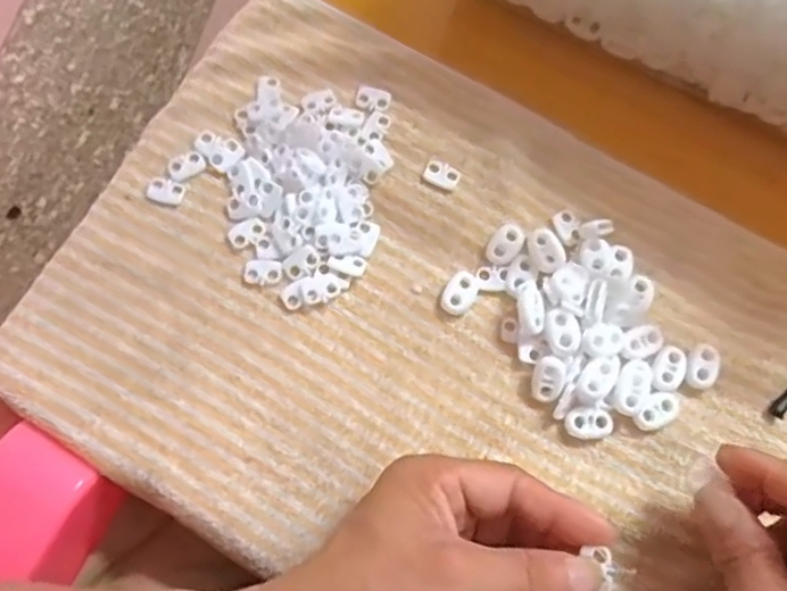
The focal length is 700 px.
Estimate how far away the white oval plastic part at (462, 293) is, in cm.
34.3
